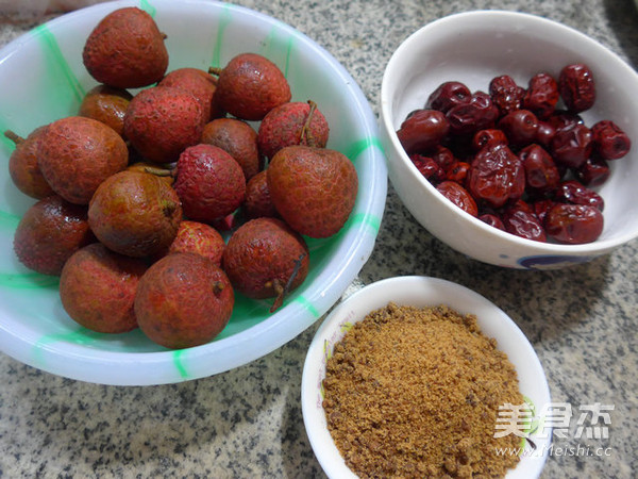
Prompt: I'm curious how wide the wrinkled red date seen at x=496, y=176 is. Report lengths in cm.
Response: About 2.1 cm

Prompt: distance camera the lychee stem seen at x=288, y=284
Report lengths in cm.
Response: About 18.6 cm

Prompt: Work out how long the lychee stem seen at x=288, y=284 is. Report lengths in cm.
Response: About 2.1 cm

